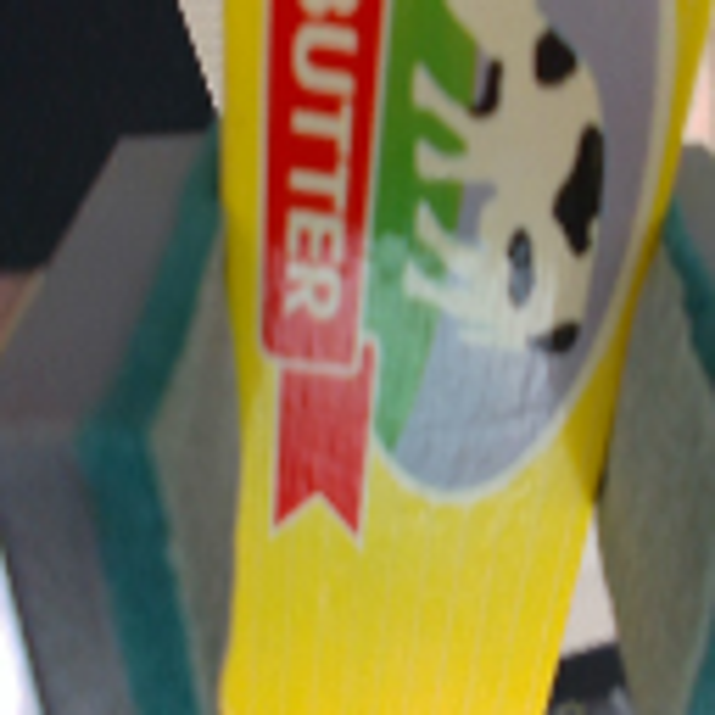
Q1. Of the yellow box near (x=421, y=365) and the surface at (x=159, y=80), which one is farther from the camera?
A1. The surface at (x=159, y=80).

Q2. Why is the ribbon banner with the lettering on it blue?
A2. It's not blue, it's red.

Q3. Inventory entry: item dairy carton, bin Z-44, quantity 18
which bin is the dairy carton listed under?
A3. The dairy carton is listed under bin Z-44.

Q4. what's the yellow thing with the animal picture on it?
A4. It's a package labelled as butter.

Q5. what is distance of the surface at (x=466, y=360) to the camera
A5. 7.8cm.

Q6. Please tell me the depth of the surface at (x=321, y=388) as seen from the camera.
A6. 7.9cm.

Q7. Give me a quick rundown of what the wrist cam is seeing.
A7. A yellow butter package with a cow picture and a red ribbon label fills the middle of the view, with the lettering running sideways. Grey and teal padded gripper jaws sit on either side of it. The background is mostly hidden, with a dark area at the upper left.

